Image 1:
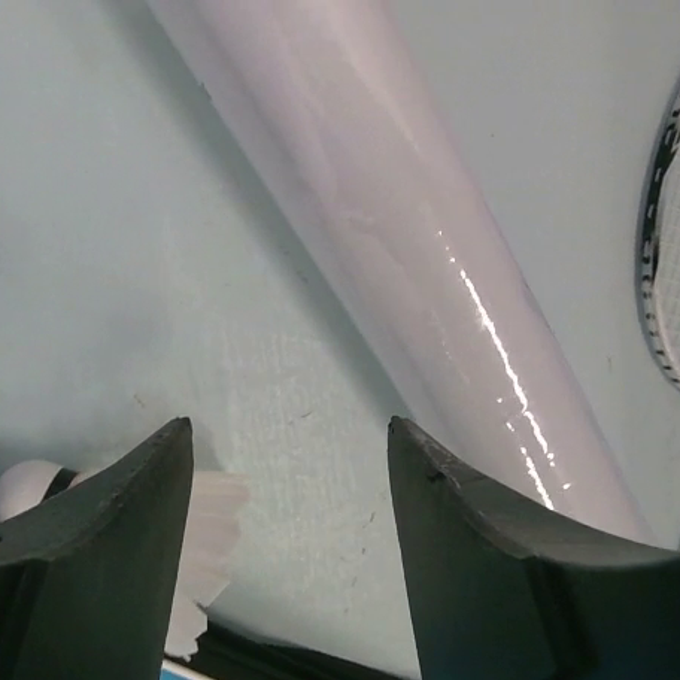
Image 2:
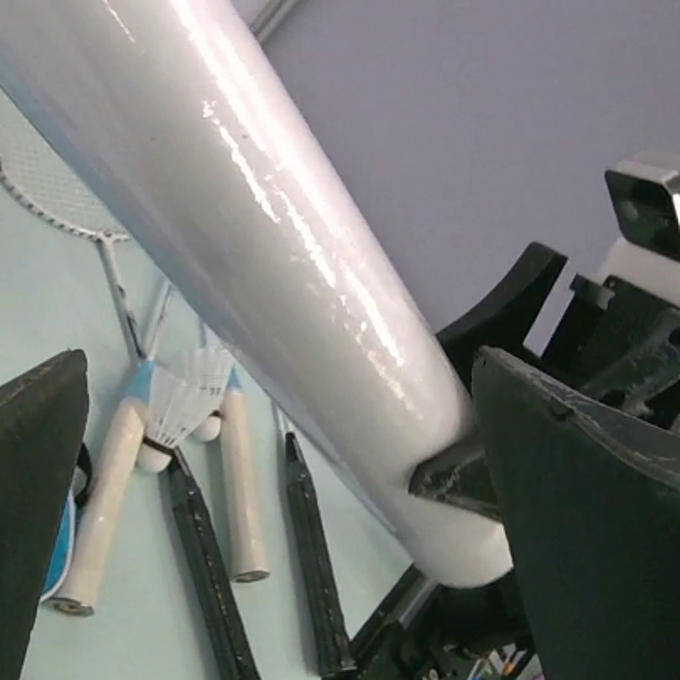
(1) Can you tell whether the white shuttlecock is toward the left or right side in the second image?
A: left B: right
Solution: A
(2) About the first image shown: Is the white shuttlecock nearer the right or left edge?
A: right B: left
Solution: B
